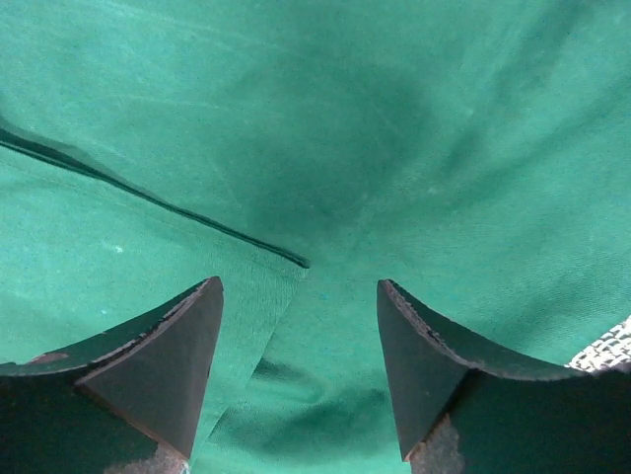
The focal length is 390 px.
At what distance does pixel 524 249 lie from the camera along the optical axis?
176mm

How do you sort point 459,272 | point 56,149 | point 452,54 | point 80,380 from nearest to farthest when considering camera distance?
point 80,380 < point 452,54 < point 56,149 < point 459,272

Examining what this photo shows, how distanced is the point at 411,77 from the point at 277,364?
0.551ft

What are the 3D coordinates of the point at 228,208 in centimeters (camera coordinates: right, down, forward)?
(-3.8, -1.4, 17.2)

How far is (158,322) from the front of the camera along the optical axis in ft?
0.32

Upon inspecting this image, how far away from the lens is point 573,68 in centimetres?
13.5

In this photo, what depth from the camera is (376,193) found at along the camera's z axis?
16.5cm

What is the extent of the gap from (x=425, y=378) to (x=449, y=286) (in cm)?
11.2

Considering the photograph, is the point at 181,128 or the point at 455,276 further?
the point at 455,276

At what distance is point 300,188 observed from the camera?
16.5cm

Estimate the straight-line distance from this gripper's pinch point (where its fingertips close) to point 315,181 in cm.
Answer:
4.5

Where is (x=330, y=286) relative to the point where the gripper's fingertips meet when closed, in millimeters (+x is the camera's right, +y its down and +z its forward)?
(14, 5, 44)

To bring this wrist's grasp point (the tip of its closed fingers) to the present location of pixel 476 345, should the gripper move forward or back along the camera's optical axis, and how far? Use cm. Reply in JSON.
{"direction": "back", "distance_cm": 6.6}

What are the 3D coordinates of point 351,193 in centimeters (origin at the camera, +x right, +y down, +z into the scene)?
(1.6, -2.1, 16.5)

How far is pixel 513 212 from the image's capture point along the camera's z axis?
0.17 meters

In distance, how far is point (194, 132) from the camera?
0.15 m

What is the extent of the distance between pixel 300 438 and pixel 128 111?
0.733ft

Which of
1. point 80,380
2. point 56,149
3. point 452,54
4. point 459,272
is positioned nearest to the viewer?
point 80,380

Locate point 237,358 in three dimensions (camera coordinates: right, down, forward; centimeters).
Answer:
(-4.5, 6.8, 22.6)

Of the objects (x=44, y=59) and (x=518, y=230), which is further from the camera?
(x=518, y=230)

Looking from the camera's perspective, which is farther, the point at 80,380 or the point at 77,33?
the point at 77,33

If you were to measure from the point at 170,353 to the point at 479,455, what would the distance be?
7.3 cm

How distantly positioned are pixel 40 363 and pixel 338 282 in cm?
13.8

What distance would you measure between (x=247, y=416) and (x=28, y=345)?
0.14 meters

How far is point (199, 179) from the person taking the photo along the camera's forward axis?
16.5 centimetres

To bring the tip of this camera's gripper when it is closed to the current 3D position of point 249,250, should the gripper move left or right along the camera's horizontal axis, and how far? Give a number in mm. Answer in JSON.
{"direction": "left", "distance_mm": 25}

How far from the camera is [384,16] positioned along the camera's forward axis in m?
0.13
